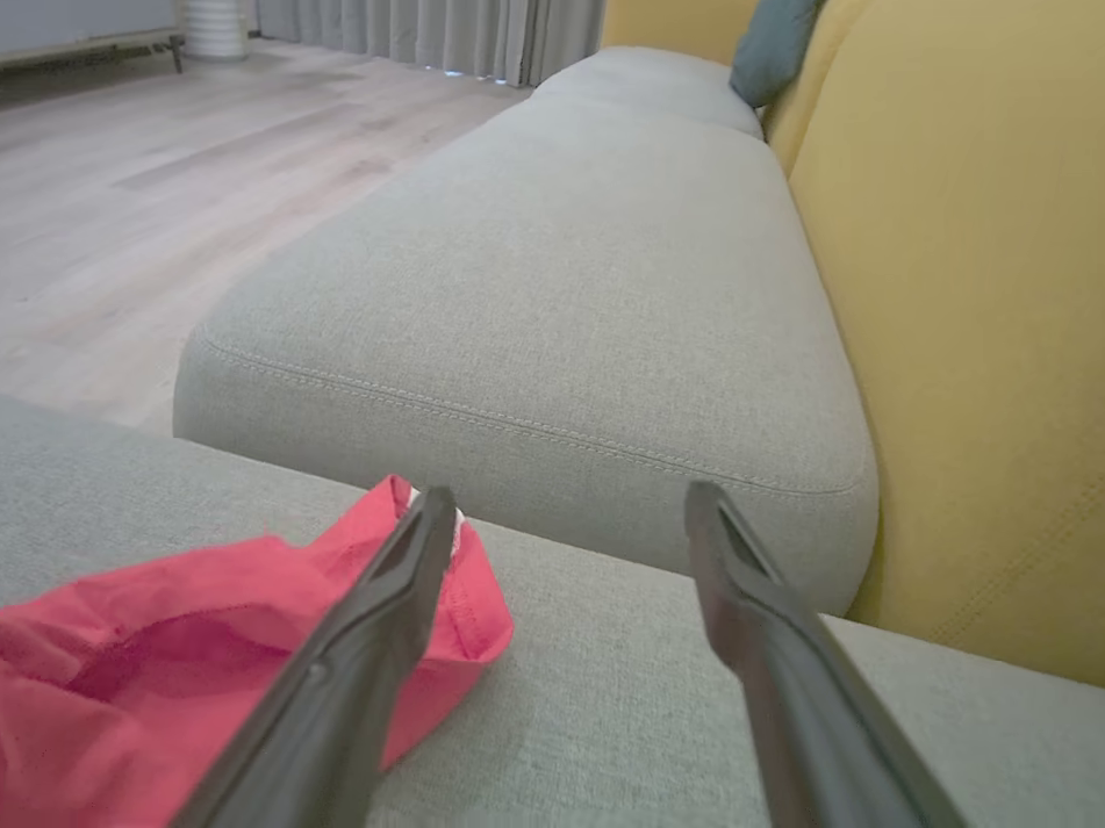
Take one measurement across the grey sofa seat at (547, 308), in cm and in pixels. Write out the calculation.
True span ~ 50.4 cm
Edges: (295, 241), (856, 391)
Apparent span = sqrt((856 - 295)**2 + (391 - 241)**2) = 581 px
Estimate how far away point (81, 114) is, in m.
1.765
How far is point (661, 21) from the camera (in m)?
2.094
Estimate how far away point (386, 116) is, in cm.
221.7
